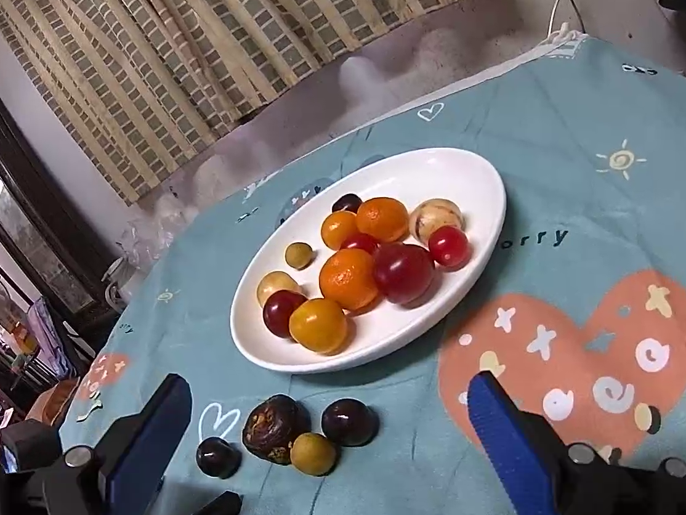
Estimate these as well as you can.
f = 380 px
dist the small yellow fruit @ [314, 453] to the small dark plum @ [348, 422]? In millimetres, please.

26 mm

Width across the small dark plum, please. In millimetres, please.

32 mm

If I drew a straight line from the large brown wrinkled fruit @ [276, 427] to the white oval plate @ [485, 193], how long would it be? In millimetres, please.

222 mm

